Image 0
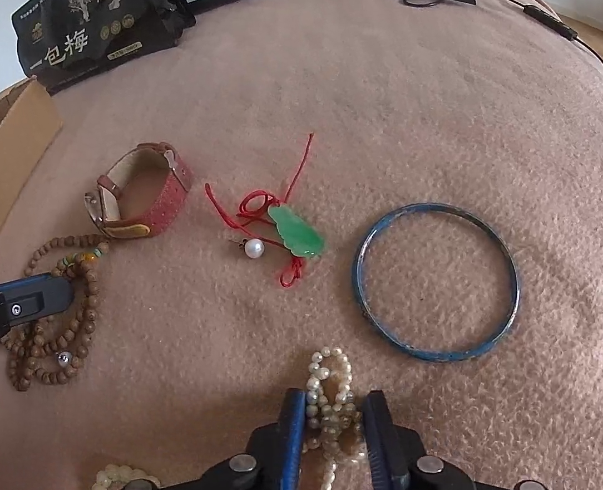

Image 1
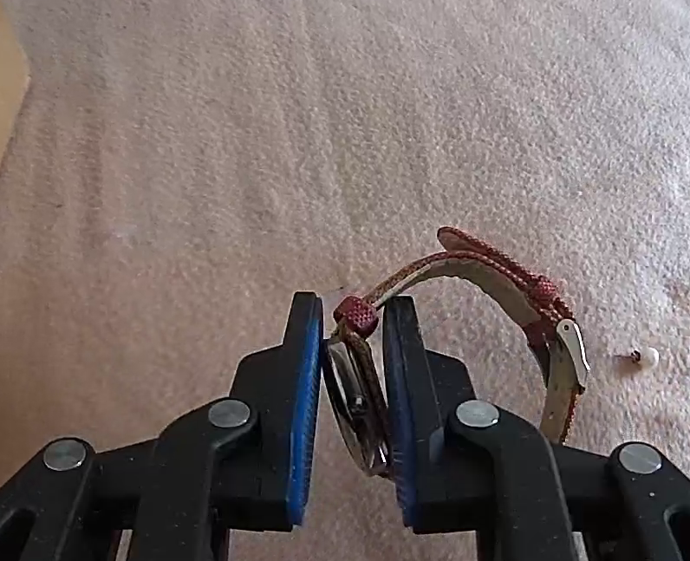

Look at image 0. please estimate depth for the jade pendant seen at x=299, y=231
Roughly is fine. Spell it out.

one hundred fifty millimetres

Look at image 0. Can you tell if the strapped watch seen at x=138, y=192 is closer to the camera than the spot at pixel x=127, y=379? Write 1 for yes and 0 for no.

0

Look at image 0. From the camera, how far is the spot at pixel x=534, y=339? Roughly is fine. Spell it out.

one hundred eleven millimetres

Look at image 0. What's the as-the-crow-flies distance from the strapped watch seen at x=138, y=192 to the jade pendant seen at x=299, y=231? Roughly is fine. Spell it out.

one hundred five millimetres

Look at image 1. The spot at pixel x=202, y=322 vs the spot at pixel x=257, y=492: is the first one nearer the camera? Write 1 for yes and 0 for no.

0

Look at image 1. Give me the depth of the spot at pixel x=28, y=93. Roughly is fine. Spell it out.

one hundred ninety-eight millimetres

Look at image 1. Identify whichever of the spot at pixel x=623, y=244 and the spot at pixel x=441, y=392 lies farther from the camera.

the spot at pixel x=623, y=244

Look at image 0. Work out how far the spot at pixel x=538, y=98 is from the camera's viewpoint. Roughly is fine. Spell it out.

one hundred eighty-three millimetres

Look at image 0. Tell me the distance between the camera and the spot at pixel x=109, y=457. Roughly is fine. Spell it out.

one hundred fourteen millimetres

